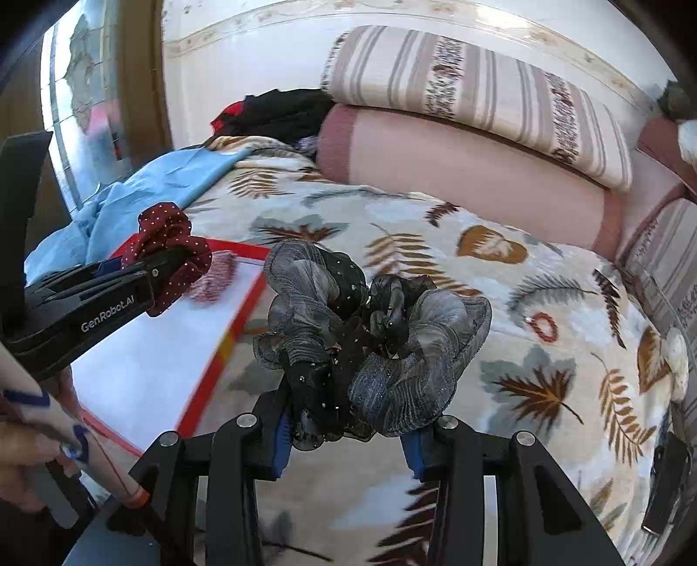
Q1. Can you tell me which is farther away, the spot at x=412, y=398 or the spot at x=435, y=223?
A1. the spot at x=435, y=223

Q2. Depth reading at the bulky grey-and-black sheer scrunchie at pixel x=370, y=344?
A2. 0.090 m

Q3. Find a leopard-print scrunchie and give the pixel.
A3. not in view

